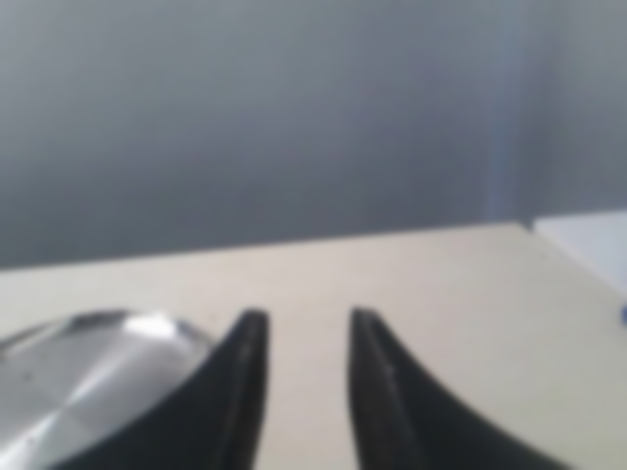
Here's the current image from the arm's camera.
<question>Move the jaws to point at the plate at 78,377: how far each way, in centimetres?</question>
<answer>Left by 21.4 centimeters; down by 22.9 centimeters</answer>
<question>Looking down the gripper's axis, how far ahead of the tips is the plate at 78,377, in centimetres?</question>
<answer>Approx. 27.4 centimeters</answer>
